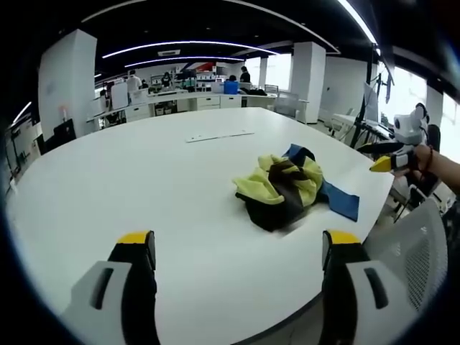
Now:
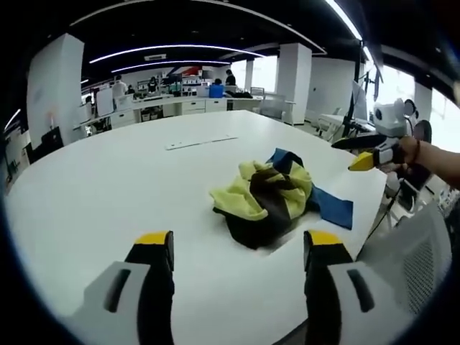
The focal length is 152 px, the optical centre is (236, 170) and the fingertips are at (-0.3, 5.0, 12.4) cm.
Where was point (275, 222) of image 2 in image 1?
[290, 207]
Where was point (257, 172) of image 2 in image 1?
[275, 163]
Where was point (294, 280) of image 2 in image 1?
[306, 261]
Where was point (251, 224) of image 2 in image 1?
[269, 208]
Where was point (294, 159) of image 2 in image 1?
[307, 154]
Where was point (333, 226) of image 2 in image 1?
[341, 217]
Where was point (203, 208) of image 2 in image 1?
[224, 195]
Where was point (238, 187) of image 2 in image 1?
[258, 175]
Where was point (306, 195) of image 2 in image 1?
[317, 187]
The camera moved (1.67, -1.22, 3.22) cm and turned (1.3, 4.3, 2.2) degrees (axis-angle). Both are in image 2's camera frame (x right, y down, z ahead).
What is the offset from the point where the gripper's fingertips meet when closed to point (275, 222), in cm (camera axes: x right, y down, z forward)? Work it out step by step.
Match in image 1: (290, 207)
Lens distortion: small
Without the rotation = (290, 207) rotated by (-1.3, -4.3, -2.2) degrees = (279, 208)
Disparity in y = 208 - 222 = -14 px
Pixels from centre = 208 - 170 = 38 px
Depth = (focal length * move down - pixels from centre * move ahead) / disparity = (152 * (-1.22) - 38 * 3.22) / (-14) = (-185.44 - 122.36) / (-14) = -307.8 / (-14) = 22.0 cm
Right of the camera: about 6.0 cm
Down from the camera: about 8.0 cm
Offset = (right, down, depth) - fingertips = (6.0, 8.0, 22.0) - (-0.3, 5.0, 12.4) = (6.3, 3.0, 9.6) cm
If I closed now, would that point be between the fingertips? no
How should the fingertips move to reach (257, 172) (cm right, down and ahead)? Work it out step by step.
Match in image 1: (275, 163)
Lens distortion: small
Without the rotation = (275, 163) rotated by (-1.3, -4.3, -2.2) degrees = (263, 165)
Disparity in y = 165 - 172 = -7 px, too small to triangulate
Depth: about 25.9 cm
Right of the camera = (x - centre x) * depth / focal length = (257 - 236) * 25.9 / 152 = 3.6 cm
Down from the camera = (y - centre y) * depth / focal length = (172 - 170) * 25.9 / 152 = 0.3 cm
Offset = (right, down, depth) - fingertips = (3.6, 0.3, 25.9) - (-0.3, 5.0, 12.4) = (3.9, -4.7, 13.5) cm
If I closed now, would that point be between the fingertips? no
